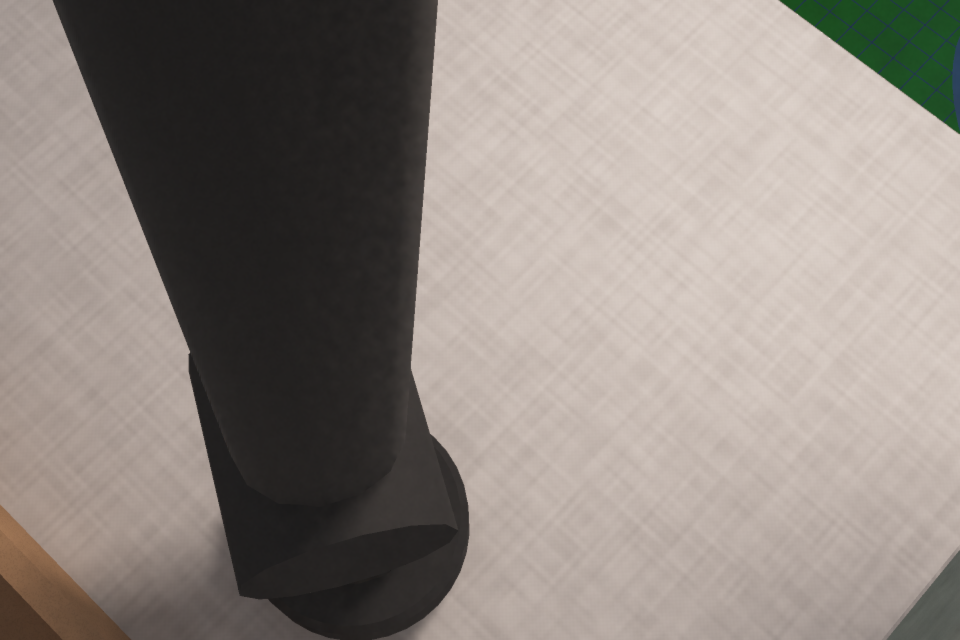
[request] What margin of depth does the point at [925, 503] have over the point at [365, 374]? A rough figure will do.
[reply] It's 13 inches farther away.
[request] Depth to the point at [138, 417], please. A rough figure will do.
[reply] Around 28 inches.
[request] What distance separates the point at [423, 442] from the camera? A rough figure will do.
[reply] Around 20 inches.
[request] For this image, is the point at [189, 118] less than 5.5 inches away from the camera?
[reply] No
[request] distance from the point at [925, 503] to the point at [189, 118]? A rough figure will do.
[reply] It comes to 22 inches.
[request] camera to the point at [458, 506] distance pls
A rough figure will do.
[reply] Roughly 26 inches.
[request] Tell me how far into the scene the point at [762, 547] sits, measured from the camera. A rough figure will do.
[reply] The camera is 27 inches from the point at [762, 547].
